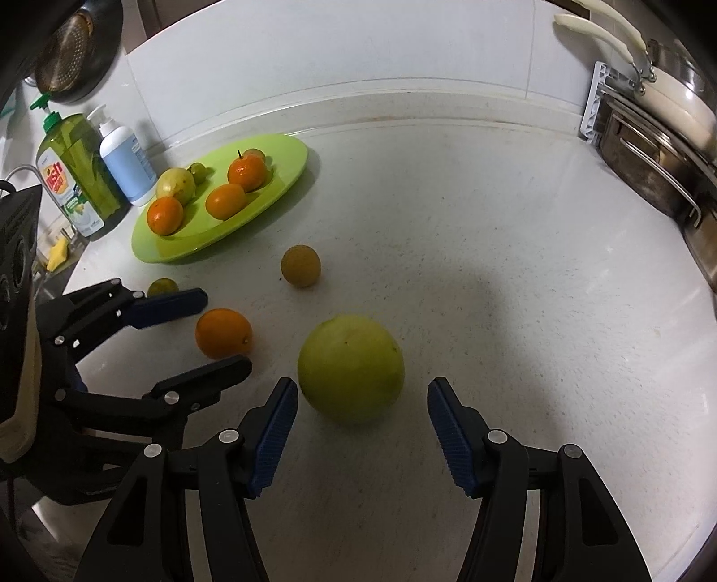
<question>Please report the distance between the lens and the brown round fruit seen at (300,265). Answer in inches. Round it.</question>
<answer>~6 in</answer>
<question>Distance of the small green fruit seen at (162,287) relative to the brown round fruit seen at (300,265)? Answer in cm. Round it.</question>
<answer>~11 cm</answer>
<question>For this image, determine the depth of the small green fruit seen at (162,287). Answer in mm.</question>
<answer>~169 mm</answer>
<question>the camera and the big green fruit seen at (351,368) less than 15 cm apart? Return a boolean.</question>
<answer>true</answer>
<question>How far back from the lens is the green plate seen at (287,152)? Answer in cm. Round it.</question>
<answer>~26 cm</answer>
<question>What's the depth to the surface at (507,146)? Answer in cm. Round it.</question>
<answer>~27 cm</answer>
